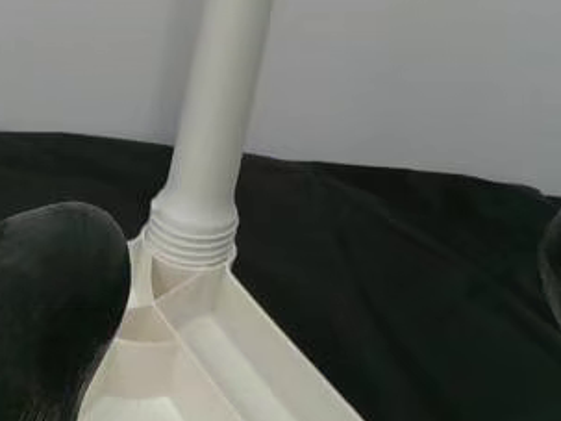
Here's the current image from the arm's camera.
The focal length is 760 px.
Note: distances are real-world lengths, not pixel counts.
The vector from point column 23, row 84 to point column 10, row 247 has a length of 50.7 cm.
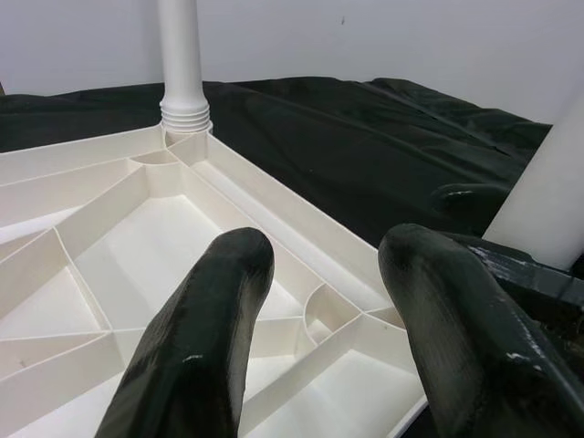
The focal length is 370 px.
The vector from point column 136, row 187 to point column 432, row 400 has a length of 29.8 cm.
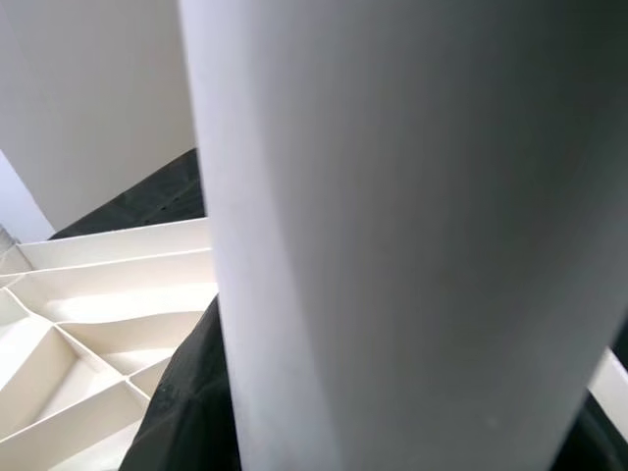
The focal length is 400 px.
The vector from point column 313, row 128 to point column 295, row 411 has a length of 4.2 cm.
